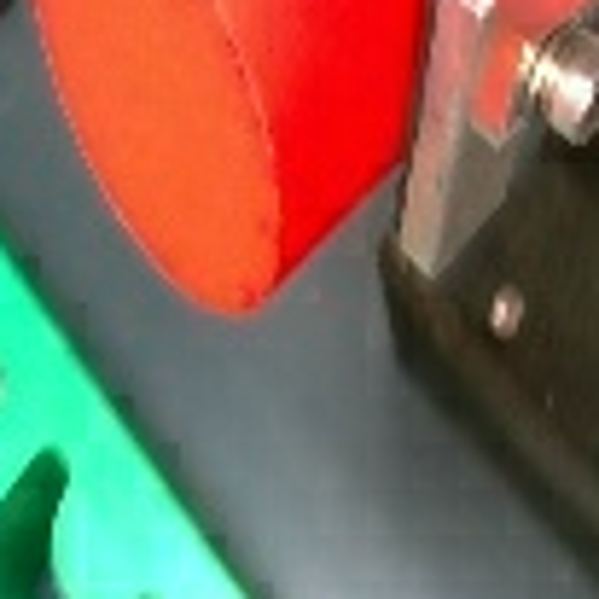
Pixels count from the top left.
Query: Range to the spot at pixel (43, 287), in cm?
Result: 35.2 cm
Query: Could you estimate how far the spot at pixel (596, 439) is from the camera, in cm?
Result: 29.5 cm
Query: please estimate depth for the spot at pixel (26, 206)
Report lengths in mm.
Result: 364 mm
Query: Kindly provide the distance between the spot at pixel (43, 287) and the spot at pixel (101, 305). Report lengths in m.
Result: 0.026 m
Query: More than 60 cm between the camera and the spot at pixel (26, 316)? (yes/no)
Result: no
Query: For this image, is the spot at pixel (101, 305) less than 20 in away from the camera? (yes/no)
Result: yes
